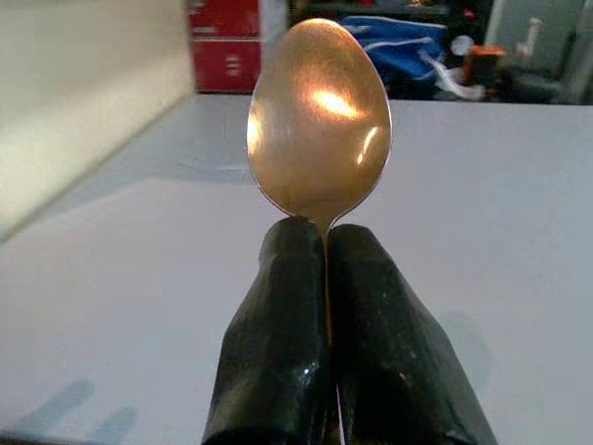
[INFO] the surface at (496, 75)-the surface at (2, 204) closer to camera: surface at (2, 204)
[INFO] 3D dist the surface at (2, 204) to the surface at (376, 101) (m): 0.40
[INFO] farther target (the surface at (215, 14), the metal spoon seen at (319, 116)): surface at (215, 14)
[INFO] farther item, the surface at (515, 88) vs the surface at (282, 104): surface at (515, 88)
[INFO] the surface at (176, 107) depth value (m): 0.76
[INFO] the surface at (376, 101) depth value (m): 0.11
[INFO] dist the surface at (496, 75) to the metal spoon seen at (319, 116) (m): 0.87
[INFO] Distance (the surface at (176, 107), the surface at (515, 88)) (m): 0.68
